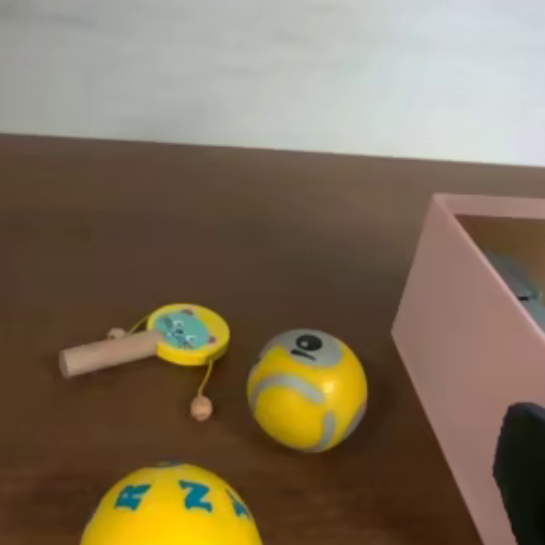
Question: Scanning sideways across the image, starting from which edge, left or right, would the box at column 484, row 364 turn up sooner? Answer in JSON.
Answer: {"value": "right"}

Question: Looking at this photo directly, which side of the picture is the box at column 484, row 364 on, left or right? Answer in JSON.
Answer: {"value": "right"}

